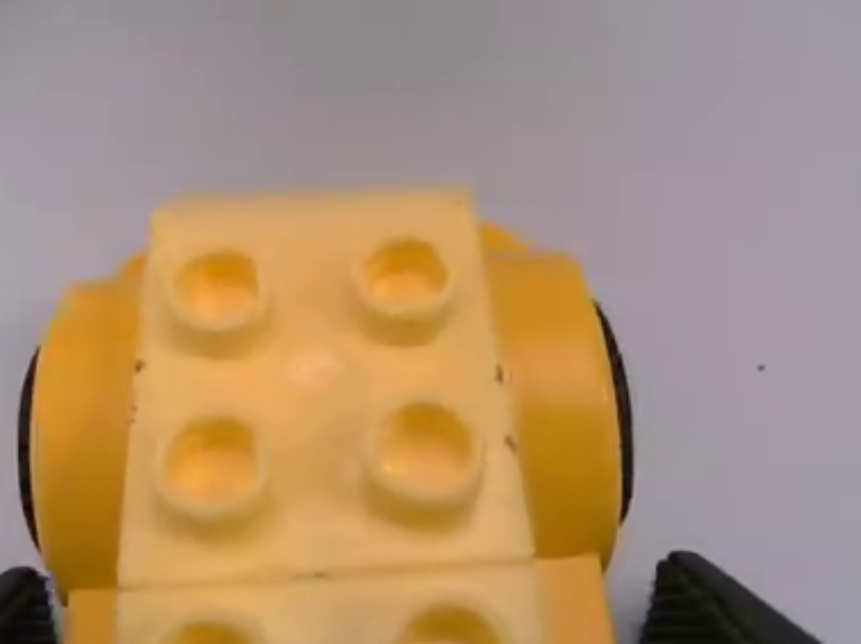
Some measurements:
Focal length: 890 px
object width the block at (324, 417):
3.1 centimeters.
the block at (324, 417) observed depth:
7.3 centimeters.
